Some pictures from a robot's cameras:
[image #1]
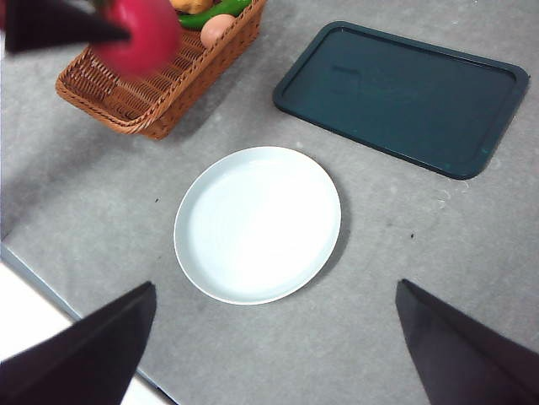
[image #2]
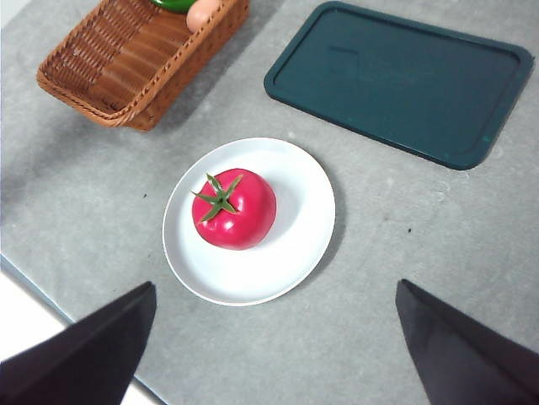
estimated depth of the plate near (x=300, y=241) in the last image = 0.38 m
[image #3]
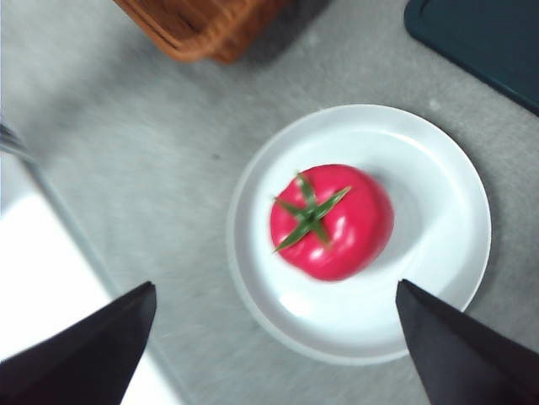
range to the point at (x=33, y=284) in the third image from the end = 0.46 m
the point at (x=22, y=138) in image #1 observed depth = 0.58 m
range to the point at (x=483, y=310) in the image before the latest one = 0.32 m
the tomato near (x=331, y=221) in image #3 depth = 0.23 m
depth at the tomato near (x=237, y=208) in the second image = 0.35 m
